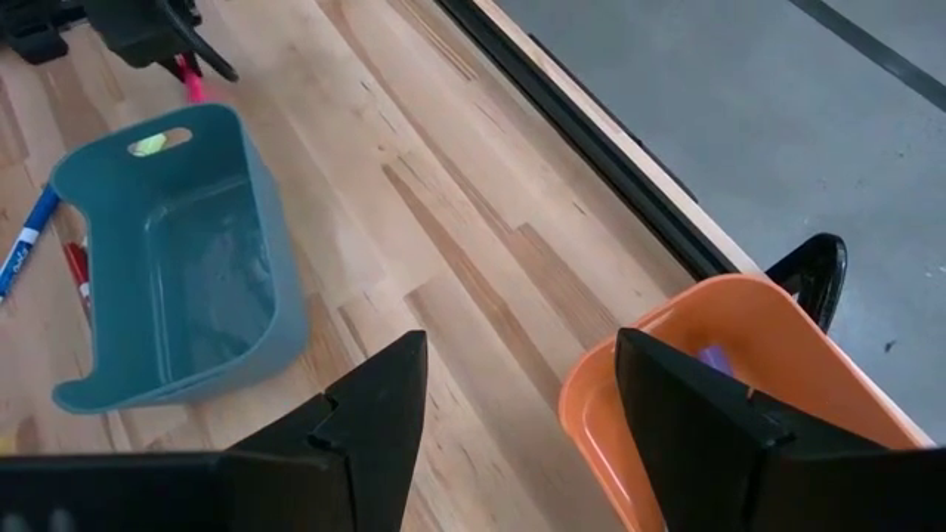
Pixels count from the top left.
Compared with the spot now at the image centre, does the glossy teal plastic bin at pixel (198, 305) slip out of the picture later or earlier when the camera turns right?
earlier
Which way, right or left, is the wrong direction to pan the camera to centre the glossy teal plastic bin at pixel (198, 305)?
right
